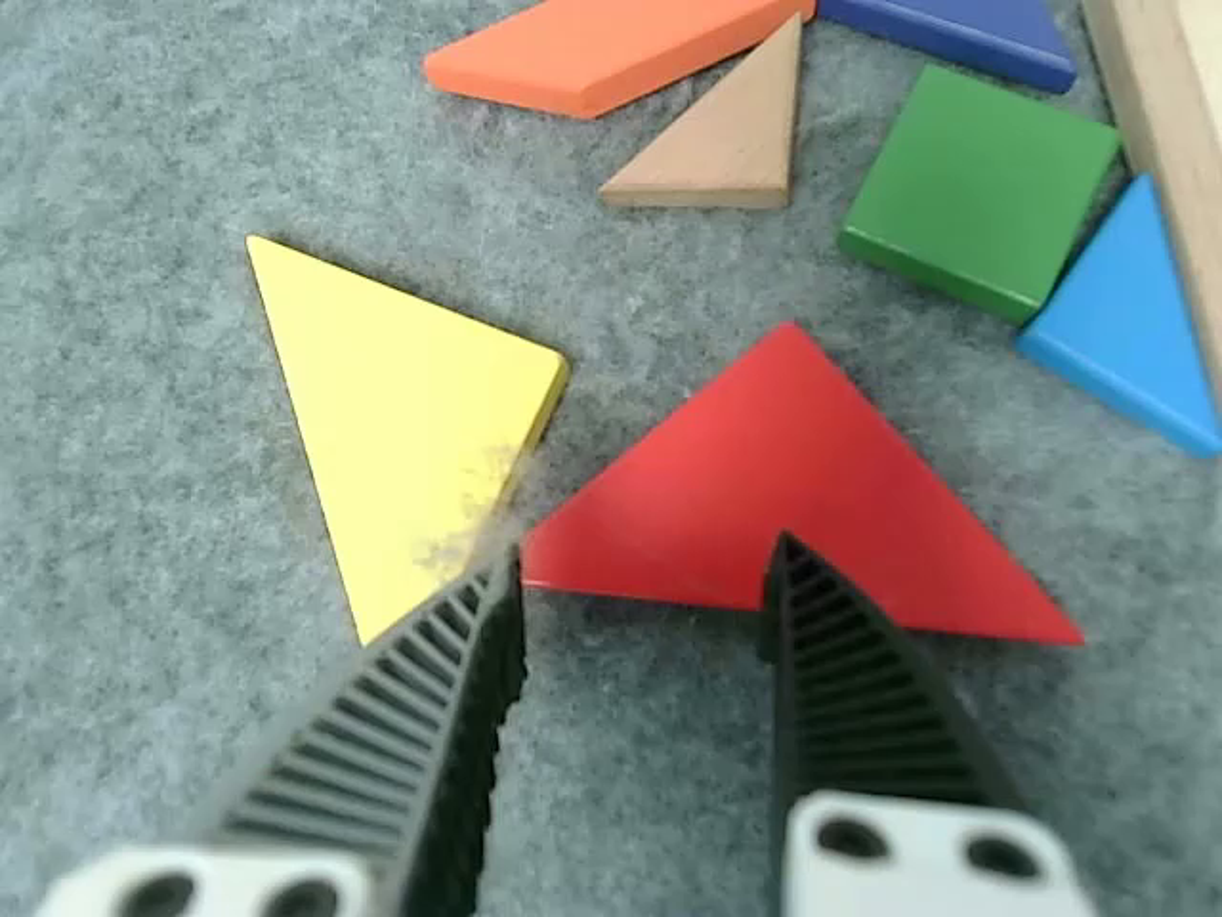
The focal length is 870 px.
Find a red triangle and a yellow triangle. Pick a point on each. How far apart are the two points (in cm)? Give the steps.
Red triangle: at (789, 490), depth ≈ 13.1 cm
Yellow triangle: at (403, 419), depth ≈ 13.9 cm
Offset across the image ≈ 6.1 cm
Depth offset = 13.9 − 13.1 = 0.8 cm
Straight-line distance = √(offset across the image² + depth offset²) = √(6.1² + 0.8²) = 6.2 cm
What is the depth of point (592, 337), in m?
0.147
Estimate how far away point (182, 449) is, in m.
0.146
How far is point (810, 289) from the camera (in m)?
0.144
